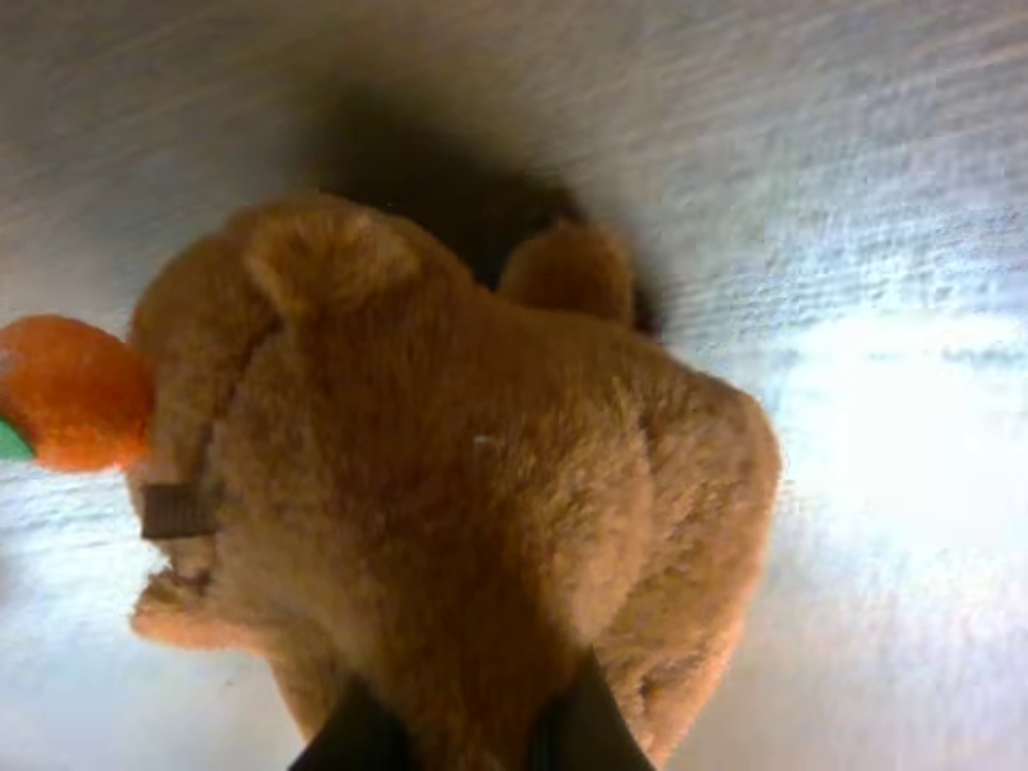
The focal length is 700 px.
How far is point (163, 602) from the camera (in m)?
0.089
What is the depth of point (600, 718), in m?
0.063
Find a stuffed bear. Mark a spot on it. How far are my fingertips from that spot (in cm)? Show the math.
Where the fingertips would meet: pixel (448, 638), depth ≈ 9.5 cm
Stuffed bear: pixel (457, 493), depth ≈ 7.2 cm
Ahead = object depth − fingertip depth = 7.2 − 9.5 = -2.3 cm
Right of the fingertips ≈ 0.1 cm
Down from the fingertips ≈ -2.3 cm
Distance = √(ahead² + right² + down²) = √((-2.3)² + 0.1² + (-2.3)²) = 3.3 cm
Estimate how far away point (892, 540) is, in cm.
17.7
